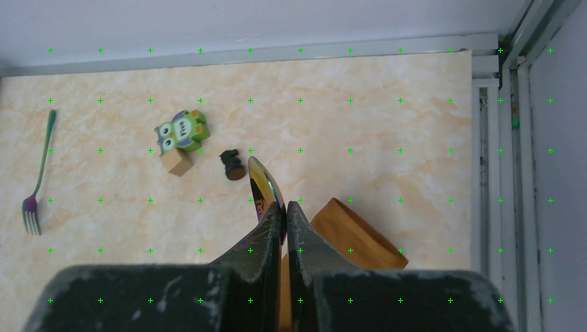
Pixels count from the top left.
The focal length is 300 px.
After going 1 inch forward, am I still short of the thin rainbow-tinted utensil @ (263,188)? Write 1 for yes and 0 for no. 0
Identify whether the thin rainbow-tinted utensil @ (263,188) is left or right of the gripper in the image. left
